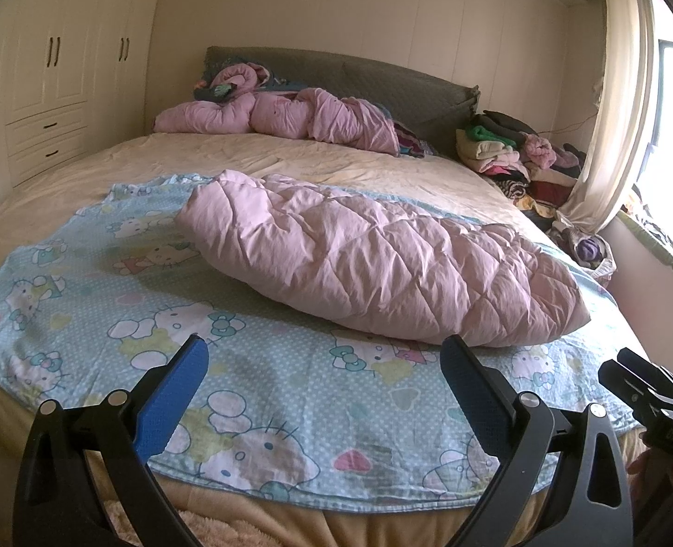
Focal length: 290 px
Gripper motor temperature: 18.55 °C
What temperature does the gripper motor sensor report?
18.55 °C

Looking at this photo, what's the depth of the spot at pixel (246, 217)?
About 10.4 in

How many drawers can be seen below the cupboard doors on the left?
Two

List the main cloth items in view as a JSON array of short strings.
["rolled pink quilt", "pink quilt by the headboard", "blue cartoon-print sheet", "beige bed cover", "pile of clothes", "pale curtain"]

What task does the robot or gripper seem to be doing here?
Folding or tidying bedding

